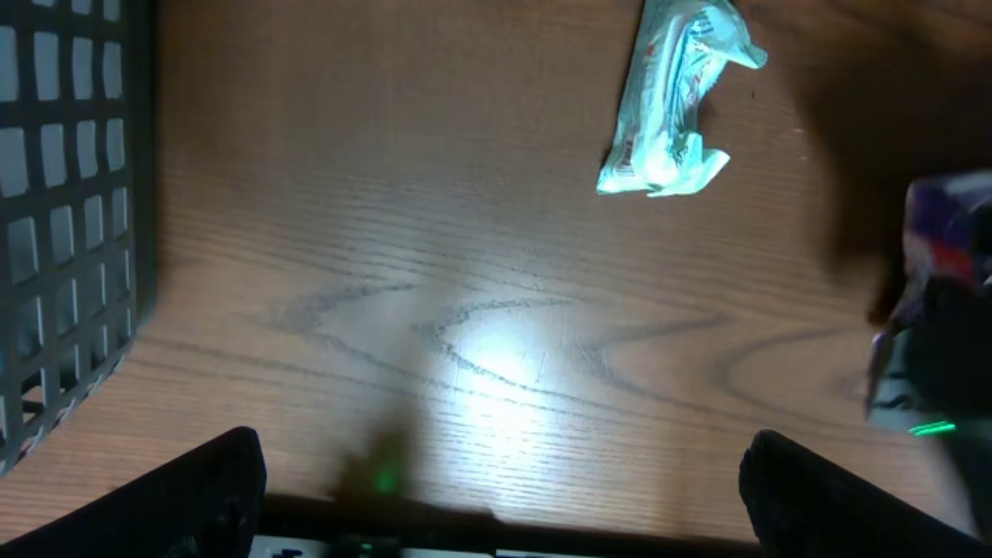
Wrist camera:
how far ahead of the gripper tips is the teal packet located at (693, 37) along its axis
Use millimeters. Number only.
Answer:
204
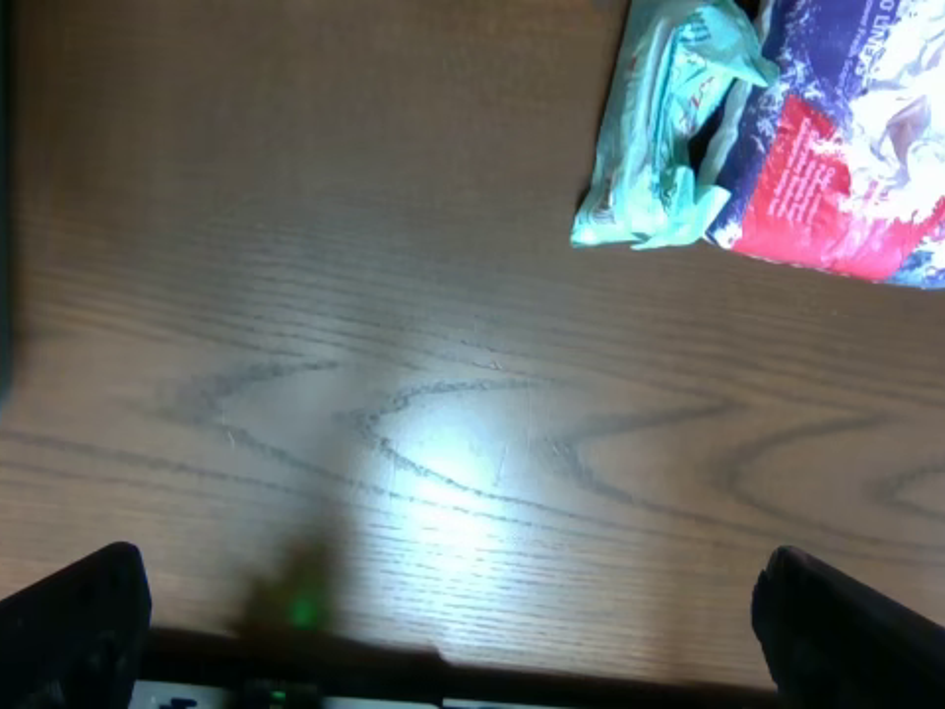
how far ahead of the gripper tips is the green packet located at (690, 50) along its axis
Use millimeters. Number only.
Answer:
205
